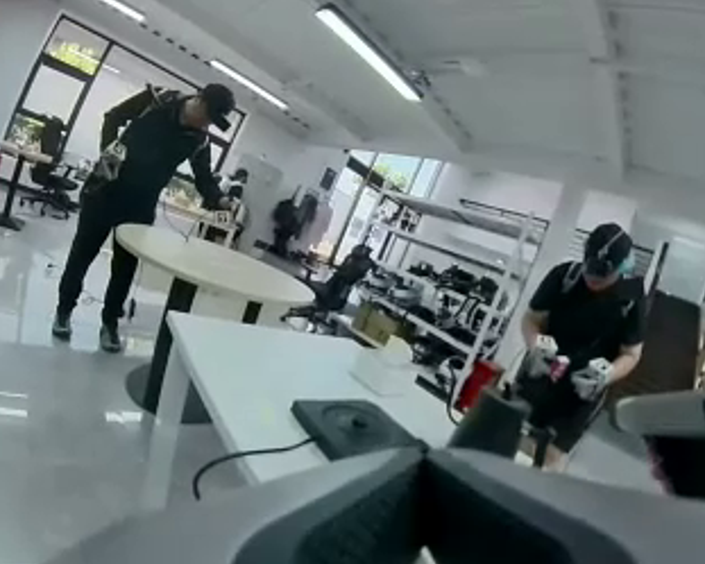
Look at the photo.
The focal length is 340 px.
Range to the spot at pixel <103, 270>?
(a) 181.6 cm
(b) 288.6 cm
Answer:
b
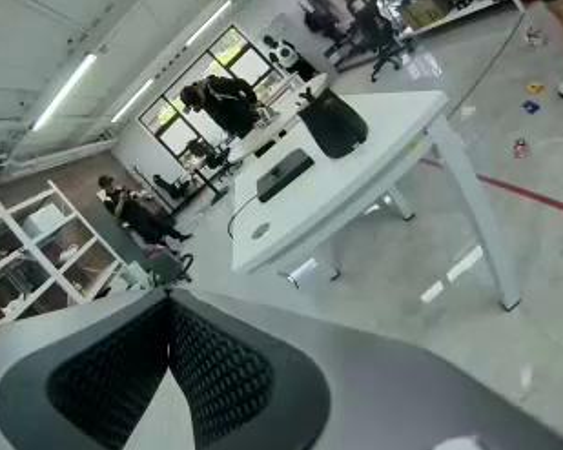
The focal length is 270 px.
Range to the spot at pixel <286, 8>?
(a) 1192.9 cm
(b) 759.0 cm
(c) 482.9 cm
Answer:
c
